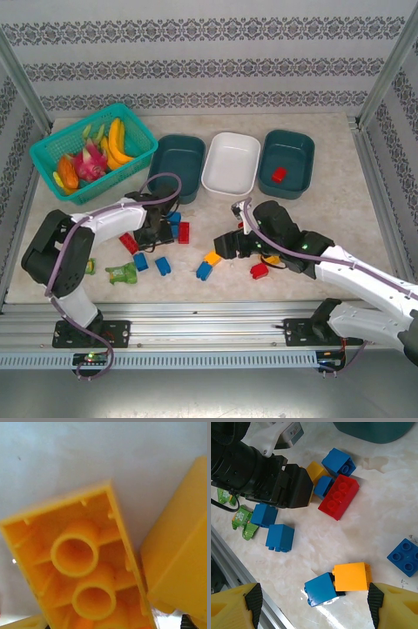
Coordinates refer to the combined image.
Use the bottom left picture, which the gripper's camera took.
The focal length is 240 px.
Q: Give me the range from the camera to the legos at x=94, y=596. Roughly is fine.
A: 8 centimetres
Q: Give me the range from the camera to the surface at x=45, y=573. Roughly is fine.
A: 8 centimetres
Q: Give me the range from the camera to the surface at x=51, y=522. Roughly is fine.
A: 8 centimetres
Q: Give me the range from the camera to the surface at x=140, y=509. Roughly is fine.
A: 9 centimetres
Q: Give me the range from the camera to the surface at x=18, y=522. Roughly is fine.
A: 7 centimetres
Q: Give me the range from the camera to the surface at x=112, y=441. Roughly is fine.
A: 8 centimetres
